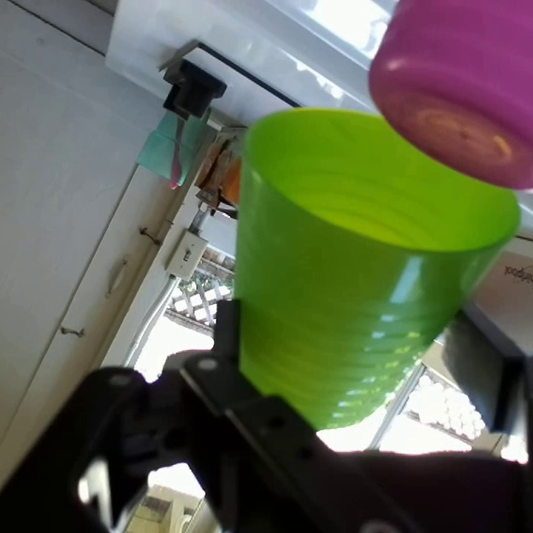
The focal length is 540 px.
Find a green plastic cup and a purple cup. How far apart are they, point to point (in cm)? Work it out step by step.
Green plastic cup: at (358, 280), depth ≈ 12.5 cm
Purple cup: at (512, 95), depth ≈ 10.8 cm
Offset in the image plane ≈ 4.6 cm
Depth offset = 12.5 - 10.8 = 1.7 cm
Straight-line distance = sqrt(offset in the image plane^2 + depth offset^2) = sqrt(4.6^2 + 1.7^2) = 4.9 cm
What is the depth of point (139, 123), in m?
1.318
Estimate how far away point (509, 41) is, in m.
0.107
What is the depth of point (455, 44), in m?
0.112
